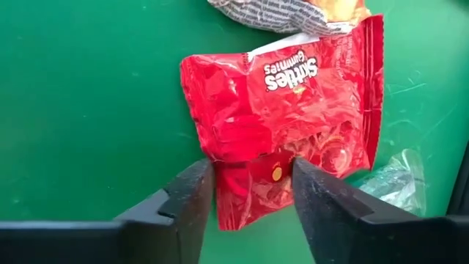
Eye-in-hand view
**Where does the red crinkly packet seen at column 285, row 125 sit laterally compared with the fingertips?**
Right by 9 mm.

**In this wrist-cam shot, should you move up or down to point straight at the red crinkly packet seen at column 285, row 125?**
Up.

